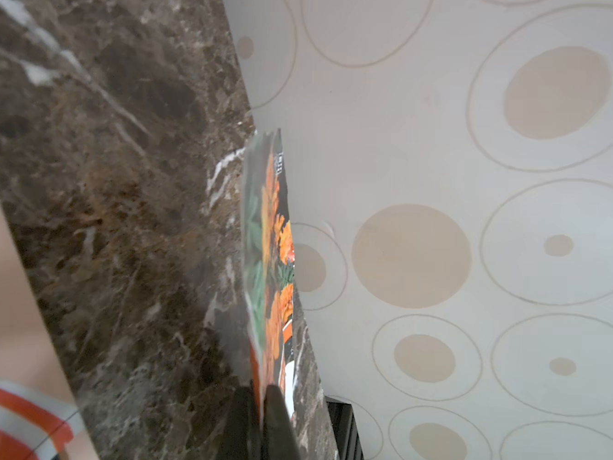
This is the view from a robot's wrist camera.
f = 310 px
Say the depth of point (x=9, y=432). In inches, please. Round it. Use a full sentence. The range from the camera to point (x=9, y=432) is 3 inches.
Check which of point (x=400, y=331) and point (x=346, y=47) is farther from the camera. Use a full sentence. Between point (x=400, y=331) and point (x=346, y=47), the object deeper in the scene is point (x=400, y=331).
Depth to point (x=588, y=250), please. In inches, please. Round it. Use a full sentence. Measured from the camera, point (x=588, y=250) is 11 inches away.
the depth at point (x=62, y=308) (inches)? Round it. Use a full sentence. The scene depth at point (x=62, y=308) is 4 inches.
Judge whether point (x=205, y=169) lies more than 9 inches away from the camera. Reply YES or NO. NO
Depth estimate for point (x=413, y=100), please. In inches, please. Round it. Use a full sentence. Point (x=413, y=100) is at a depth of 11 inches.
